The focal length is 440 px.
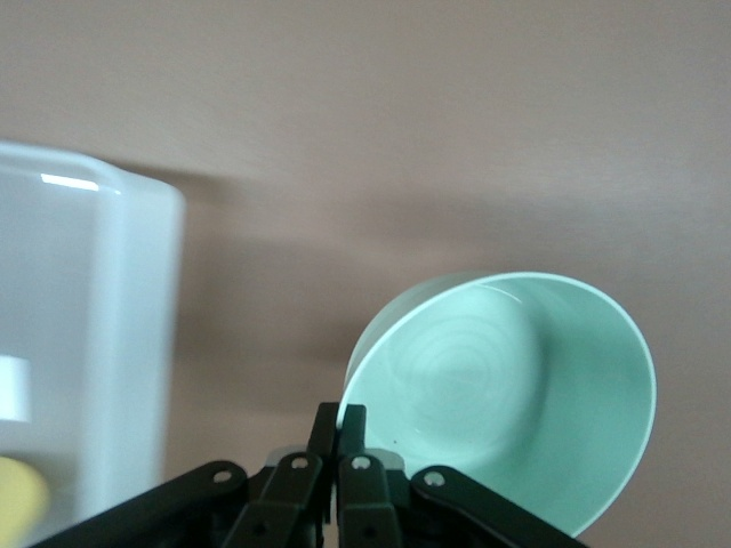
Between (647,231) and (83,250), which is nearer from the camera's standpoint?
(83,250)

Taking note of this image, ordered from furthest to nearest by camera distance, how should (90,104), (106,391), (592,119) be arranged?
(592,119) > (90,104) > (106,391)

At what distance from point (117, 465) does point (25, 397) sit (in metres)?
0.133

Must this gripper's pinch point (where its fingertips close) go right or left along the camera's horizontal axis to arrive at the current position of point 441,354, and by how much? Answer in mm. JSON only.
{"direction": "right", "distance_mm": 45}

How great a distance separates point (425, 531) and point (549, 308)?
120 mm

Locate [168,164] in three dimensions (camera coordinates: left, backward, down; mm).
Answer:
(127, -279, -72)

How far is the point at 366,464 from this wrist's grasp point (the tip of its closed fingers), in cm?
4.9

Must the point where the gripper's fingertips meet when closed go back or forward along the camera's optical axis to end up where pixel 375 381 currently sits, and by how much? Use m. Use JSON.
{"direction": "forward", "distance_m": 0.042}

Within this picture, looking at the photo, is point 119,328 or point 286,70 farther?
point 286,70

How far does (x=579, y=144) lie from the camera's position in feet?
0.962

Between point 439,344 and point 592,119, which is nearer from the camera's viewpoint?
point 439,344

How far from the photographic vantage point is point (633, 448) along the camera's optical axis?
0.168 metres

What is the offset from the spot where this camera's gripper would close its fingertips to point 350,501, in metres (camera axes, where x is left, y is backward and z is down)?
(-0.006, 0.067, -0.013)

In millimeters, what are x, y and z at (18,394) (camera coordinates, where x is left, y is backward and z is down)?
(239, -299, 79)

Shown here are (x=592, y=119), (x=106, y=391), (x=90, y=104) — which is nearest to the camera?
(x=106, y=391)

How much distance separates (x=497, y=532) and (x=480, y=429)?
13.0 cm

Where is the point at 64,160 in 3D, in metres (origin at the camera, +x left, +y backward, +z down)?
(0.128, -0.184, -0.050)

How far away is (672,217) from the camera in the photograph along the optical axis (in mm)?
306

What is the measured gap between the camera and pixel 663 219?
1.004ft

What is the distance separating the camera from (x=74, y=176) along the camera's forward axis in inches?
10.78

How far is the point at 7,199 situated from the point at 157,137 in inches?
4.03

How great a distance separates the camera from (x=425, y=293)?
156mm

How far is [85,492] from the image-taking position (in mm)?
315

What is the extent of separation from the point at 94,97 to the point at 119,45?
0.035 m

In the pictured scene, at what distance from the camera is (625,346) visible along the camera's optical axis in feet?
0.554

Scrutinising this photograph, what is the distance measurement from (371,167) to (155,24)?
0.510 ft

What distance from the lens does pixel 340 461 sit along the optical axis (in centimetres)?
12.0
